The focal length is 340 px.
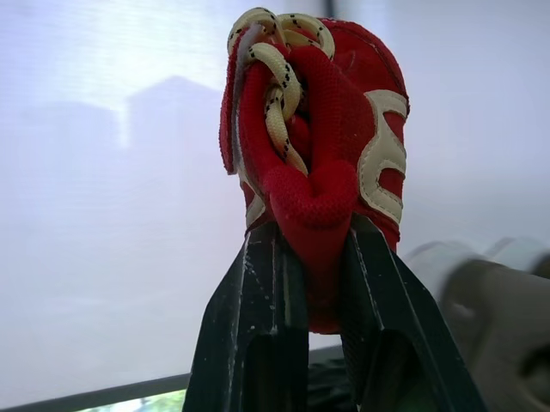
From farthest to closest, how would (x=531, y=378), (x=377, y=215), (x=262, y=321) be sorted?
(x=531, y=378) → (x=377, y=215) → (x=262, y=321)

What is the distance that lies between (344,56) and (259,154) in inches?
1.91

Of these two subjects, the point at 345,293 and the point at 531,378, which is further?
the point at 531,378

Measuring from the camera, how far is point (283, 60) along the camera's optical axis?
0.256 feet

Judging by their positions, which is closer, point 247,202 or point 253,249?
point 253,249

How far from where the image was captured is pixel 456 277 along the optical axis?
0.25 meters

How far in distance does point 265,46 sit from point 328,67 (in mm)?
16

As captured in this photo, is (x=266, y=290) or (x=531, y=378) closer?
(x=266, y=290)

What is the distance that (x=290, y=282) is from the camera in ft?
0.21

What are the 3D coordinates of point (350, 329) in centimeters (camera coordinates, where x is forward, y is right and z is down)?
(6.9, 1.5, 2.6)

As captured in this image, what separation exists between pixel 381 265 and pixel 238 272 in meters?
0.03

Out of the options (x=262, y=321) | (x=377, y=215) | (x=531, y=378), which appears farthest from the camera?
(x=531, y=378)

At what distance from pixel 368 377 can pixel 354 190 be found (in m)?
0.04

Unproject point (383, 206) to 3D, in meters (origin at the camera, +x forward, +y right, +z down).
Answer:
(0.098, 0.031, 0.001)

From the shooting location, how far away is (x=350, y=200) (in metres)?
0.07

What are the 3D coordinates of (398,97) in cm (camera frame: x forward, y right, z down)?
(11.0, 4.0, -3.5)

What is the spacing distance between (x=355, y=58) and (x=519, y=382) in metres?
0.22

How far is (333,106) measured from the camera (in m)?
0.08

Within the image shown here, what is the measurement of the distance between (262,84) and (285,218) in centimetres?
3.3

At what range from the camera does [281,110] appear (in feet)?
0.26

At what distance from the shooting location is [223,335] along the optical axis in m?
0.06

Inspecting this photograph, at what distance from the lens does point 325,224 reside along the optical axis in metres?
0.07

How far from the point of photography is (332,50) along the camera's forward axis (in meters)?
0.10
